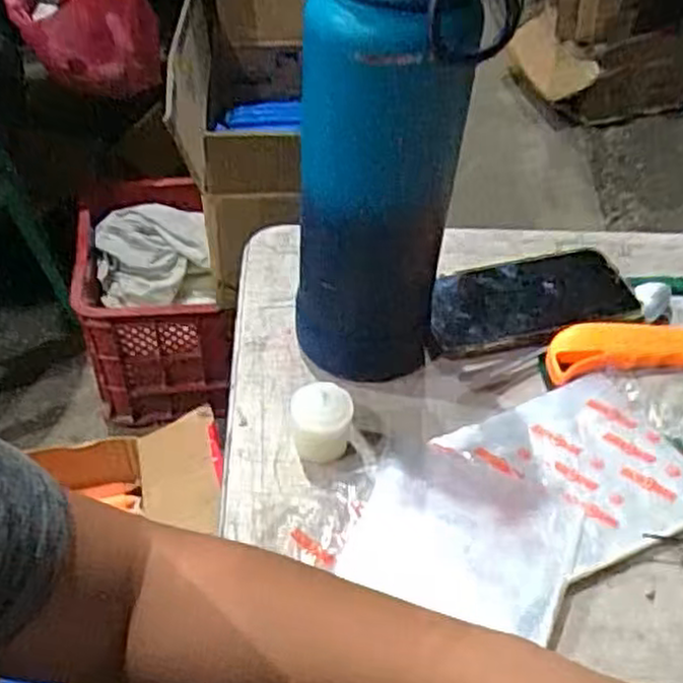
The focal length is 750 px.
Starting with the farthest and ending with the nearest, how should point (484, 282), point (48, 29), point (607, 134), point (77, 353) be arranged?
point (607, 134)
point (77, 353)
point (48, 29)
point (484, 282)

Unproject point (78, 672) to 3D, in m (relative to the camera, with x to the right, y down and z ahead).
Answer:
(-0.127, 0.159, 0.345)

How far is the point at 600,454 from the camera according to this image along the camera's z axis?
1.570ft

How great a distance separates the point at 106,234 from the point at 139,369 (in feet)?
0.780

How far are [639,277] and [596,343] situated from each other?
0.104 m

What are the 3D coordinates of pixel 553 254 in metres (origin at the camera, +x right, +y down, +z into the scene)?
(0.164, -0.067, 0.609)

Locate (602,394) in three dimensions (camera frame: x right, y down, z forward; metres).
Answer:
(0.171, 0.036, 0.509)

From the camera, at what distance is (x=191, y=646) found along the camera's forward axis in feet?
1.101

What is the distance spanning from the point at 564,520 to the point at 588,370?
0.121 metres

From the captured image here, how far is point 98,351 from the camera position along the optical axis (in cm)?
124.7

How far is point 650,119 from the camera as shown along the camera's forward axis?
2.110 metres

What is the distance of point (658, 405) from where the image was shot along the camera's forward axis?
0.510m

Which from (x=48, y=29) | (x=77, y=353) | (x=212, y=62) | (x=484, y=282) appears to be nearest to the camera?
(x=484, y=282)

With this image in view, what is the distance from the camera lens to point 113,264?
1.287 meters

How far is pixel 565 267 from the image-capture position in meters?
0.590

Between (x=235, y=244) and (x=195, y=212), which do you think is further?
(x=195, y=212)

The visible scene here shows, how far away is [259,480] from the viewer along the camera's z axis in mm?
465

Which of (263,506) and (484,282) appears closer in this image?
(263,506)

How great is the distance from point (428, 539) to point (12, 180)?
1.090 meters

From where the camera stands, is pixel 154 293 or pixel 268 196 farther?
pixel 154 293

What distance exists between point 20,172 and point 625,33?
1.621 m

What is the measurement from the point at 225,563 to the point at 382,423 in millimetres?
174

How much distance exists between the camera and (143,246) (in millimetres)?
1291
